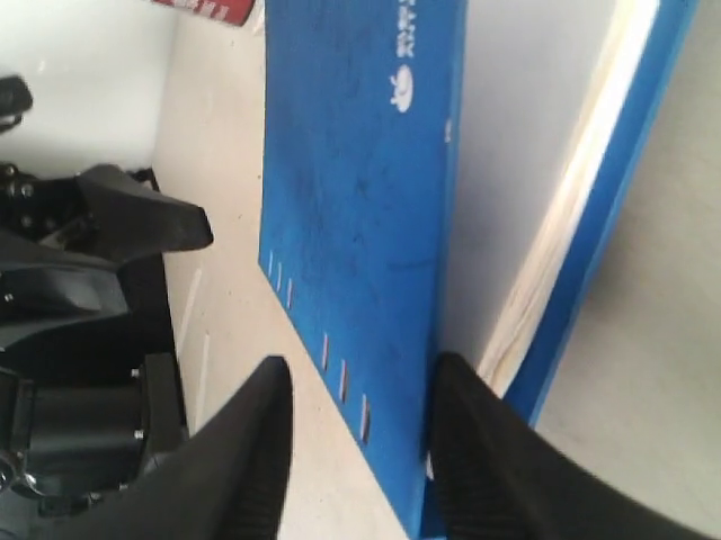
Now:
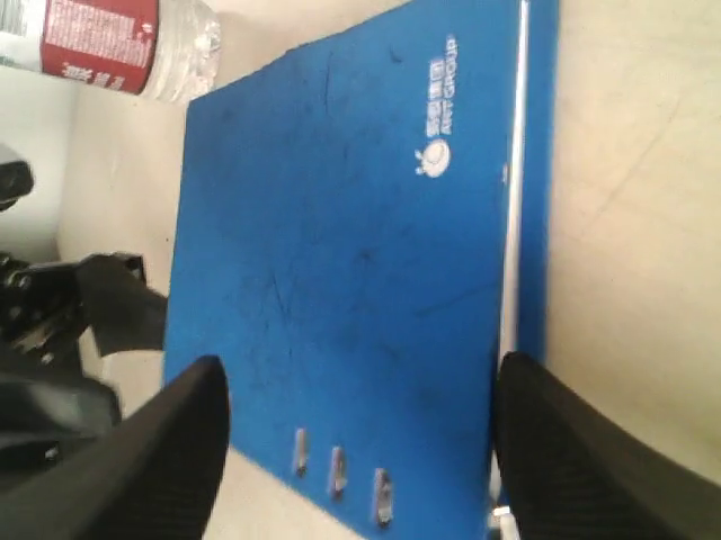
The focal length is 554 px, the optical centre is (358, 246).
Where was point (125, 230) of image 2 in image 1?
[217, 165]
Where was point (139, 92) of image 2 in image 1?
[241, 23]
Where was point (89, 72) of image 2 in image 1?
[196, 1]
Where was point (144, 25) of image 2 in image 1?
out of view
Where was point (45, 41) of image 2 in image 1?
out of view
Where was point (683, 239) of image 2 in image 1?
out of view
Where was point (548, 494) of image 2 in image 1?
on the gripper
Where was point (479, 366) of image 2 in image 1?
moved
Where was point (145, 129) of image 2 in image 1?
[242, 66]
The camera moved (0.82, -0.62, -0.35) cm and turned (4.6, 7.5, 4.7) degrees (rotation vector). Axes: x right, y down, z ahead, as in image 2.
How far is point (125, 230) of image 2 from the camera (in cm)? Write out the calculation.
In image 1: (217, 165)
Lens distortion: small
Corrected for the turn = (217, 165) rotated by (-4.6, -7.5, -4.7) degrees = (133, 223)
Parallax in x = 133 − 125 = 8 px, too small to triangulate
Estimated depth ≈ 47.7 cm
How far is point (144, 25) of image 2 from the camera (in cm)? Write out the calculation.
In image 1: out of view, so can't triangulate
Estimated depth ≈ 29.7 cm
